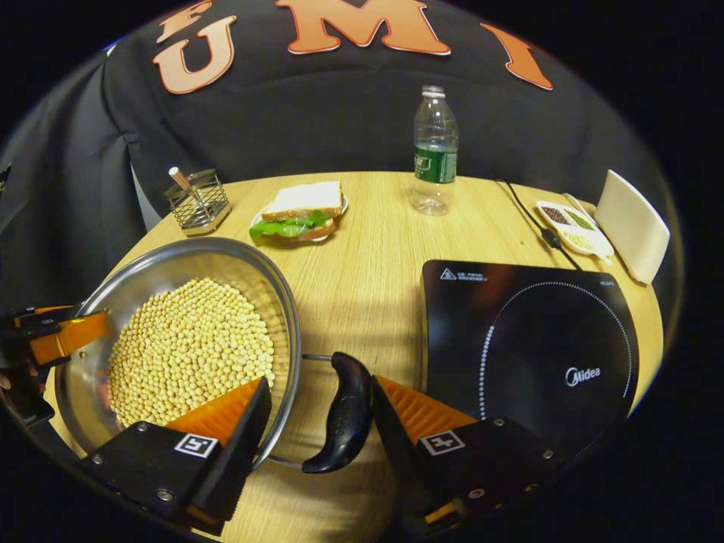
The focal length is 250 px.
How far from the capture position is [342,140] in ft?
1.793

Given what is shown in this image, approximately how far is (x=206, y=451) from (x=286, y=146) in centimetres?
69.8

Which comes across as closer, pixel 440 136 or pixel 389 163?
pixel 440 136

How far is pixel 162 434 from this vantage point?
0.045m

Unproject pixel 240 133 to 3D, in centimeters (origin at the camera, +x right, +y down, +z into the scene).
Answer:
(-29.8, -44.0, 52.2)

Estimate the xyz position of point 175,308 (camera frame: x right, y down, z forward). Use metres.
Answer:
(-0.198, 0.042, 0.209)

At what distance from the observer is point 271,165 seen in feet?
2.013

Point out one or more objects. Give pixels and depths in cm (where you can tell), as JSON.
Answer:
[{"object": "plate", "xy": [345, 205]}, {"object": "white box", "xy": [633, 224]}, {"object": "pot", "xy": [172, 256], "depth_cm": 21.4}, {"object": "black induction cooktop", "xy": [534, 354]}, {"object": "water bottle", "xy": [434, 151]}, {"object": "black cable", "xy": [529, 215]}]

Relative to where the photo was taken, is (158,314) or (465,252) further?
(465,252)

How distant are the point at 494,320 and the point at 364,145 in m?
0.556

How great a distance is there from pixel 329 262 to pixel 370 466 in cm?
25.1

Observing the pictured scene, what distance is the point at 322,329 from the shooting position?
22.7 centimetres

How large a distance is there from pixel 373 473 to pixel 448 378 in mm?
95

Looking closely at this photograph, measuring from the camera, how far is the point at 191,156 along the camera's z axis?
52.9cm

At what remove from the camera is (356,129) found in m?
0.517

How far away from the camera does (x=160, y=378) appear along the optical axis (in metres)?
0.154

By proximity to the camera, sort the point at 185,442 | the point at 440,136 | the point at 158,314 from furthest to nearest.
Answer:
the point at 440,136
the point at 158,314
the point at 185,442

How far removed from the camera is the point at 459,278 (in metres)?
0.207
